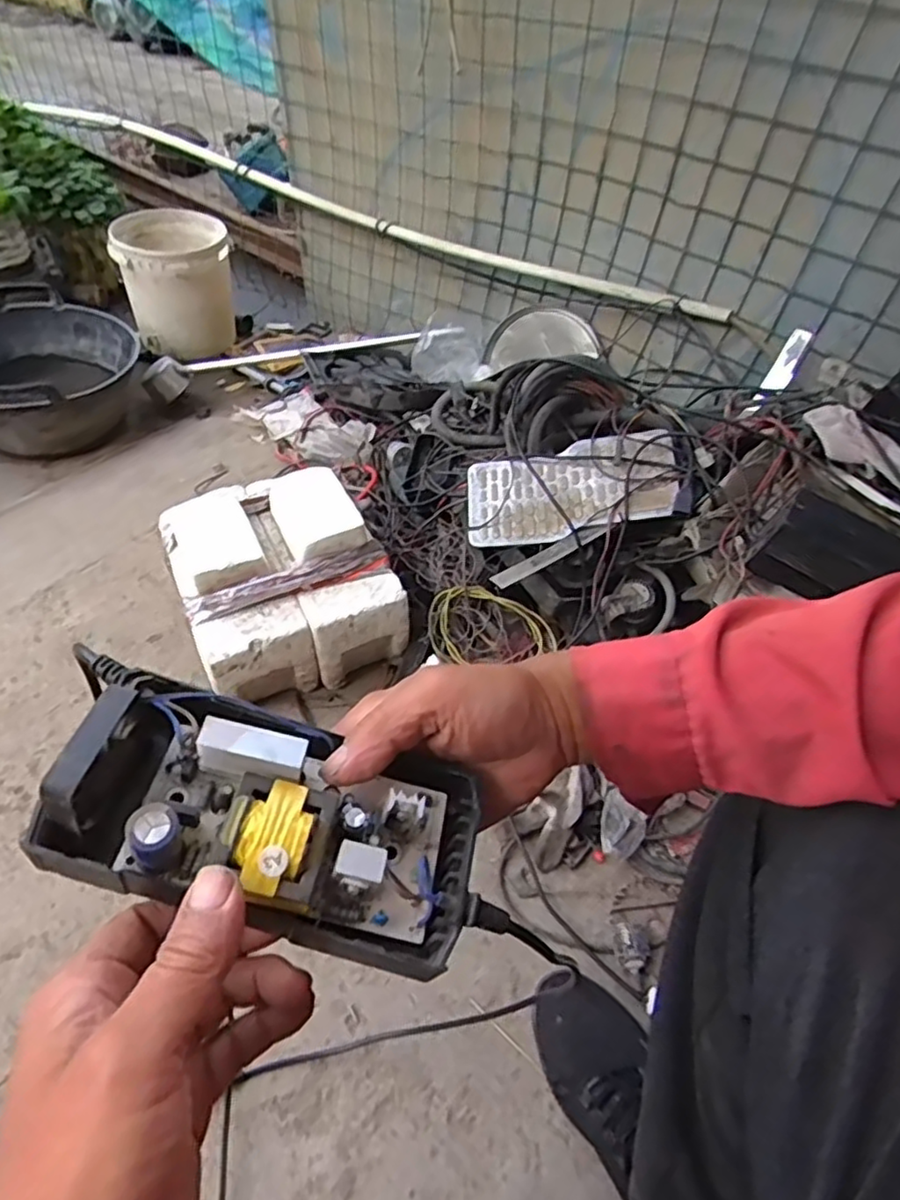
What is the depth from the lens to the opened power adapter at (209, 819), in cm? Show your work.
Edges: (45, 773), (468, 900)
Real size across the line of sight ≈ 18.4 cm
Size in the image = √((468 - 45)² + (900 - 773)²) = 442 px
Focal length ≈ 660 px
Depth = focal length × real size / size in the image = 660 × 18.4 / 442 = 27.5 cm
